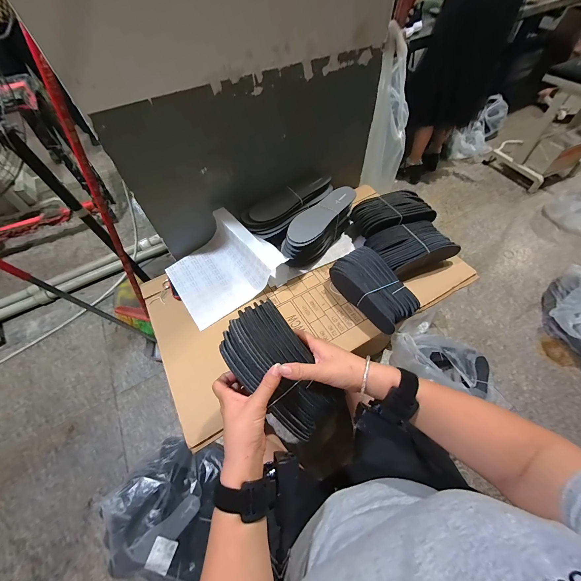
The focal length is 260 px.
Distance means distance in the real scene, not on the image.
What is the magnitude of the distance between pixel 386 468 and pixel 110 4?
0.896m

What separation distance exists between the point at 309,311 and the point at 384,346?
26.88 inches

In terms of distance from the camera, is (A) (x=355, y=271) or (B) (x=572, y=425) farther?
(B) (x=572, y=425)

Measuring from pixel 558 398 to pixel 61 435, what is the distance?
1.993 meters

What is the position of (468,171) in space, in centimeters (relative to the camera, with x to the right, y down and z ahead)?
(135.4, -90.7, 198.4)

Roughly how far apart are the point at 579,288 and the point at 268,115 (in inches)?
57.10

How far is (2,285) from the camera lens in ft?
4.929

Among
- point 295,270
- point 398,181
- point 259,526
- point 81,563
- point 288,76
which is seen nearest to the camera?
point 259,526

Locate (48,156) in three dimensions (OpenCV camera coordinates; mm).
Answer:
(-1848, -1020, 1984)

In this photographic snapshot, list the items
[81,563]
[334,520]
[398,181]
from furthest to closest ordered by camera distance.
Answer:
[398,181] > [81,563] > [334,520]

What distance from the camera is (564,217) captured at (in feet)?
5.230

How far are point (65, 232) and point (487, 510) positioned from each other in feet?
7.780

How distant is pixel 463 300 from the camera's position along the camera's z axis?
1294mm

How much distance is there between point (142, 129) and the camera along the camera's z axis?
1.529 ft

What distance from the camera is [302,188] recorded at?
0.709 metres

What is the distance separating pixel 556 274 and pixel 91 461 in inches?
89.99

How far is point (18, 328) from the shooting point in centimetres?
132.4

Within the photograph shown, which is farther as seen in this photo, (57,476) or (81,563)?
(57,476)

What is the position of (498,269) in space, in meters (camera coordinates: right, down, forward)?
(1.115, -0.114, 1.397)

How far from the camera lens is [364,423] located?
346mm

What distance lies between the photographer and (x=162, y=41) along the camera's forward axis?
0.487m

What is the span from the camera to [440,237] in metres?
0.629
